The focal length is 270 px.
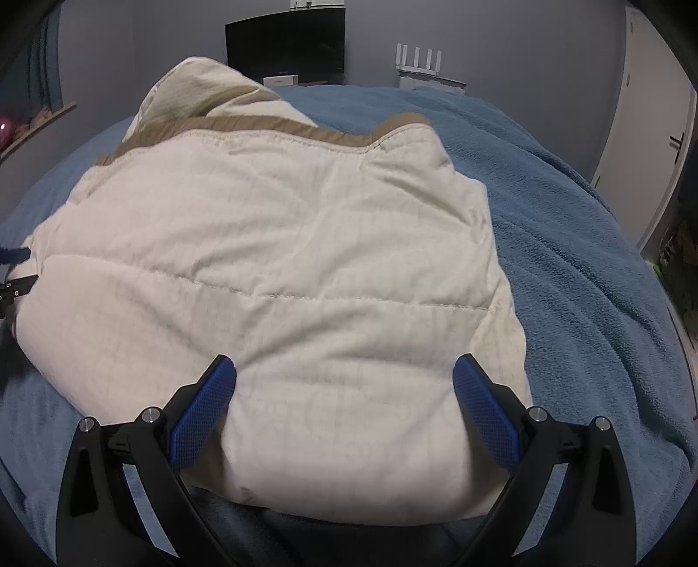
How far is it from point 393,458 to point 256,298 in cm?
9.3

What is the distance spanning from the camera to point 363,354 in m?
0.115

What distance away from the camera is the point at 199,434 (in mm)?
70

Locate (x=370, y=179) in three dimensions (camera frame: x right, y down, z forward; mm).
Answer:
(16, -75, 186)

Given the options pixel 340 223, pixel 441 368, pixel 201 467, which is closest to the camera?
pixel 201 467

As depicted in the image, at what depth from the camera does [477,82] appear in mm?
1140

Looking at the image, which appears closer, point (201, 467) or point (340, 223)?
point (201, 467)

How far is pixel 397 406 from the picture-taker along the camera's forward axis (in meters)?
0.102

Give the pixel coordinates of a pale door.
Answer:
(645, 144)

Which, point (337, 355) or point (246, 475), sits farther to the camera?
point (337, 355)

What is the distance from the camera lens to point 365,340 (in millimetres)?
117

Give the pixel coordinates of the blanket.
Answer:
(589, 261)

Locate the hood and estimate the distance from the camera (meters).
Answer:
(192,96), 0.190 meters

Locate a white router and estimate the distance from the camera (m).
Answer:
(417,70), 1.125 m

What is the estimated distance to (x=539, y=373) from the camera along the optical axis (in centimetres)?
14.1

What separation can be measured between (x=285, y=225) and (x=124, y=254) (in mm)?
104

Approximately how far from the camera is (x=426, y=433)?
0.305 feet

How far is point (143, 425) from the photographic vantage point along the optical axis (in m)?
0.054

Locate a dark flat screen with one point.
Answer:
(285, 48)

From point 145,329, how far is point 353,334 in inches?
4.17

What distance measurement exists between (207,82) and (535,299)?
0.361 meters

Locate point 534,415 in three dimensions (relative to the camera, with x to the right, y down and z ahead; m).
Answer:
(0.057, 0.040, 0.061)

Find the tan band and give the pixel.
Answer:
[279,126]
